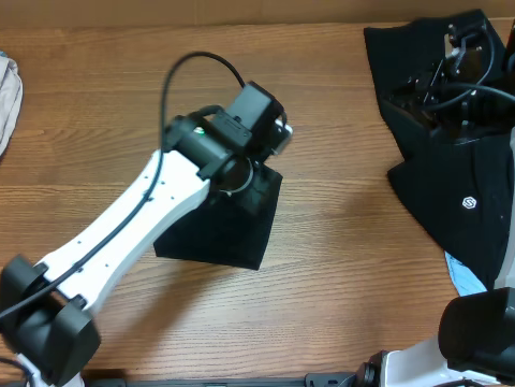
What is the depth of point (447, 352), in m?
0.488
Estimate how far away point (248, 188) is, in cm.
66.1
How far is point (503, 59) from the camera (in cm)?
57.5
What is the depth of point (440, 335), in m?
0.513
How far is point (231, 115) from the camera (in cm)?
55.2
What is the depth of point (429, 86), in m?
0.605
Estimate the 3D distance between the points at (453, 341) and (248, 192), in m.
0.293
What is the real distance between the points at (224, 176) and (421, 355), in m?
0.336
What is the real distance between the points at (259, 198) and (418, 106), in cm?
22.8
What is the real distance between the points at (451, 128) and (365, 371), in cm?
36.2
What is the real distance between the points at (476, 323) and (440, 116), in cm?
28.5
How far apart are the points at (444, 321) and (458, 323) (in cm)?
3.1
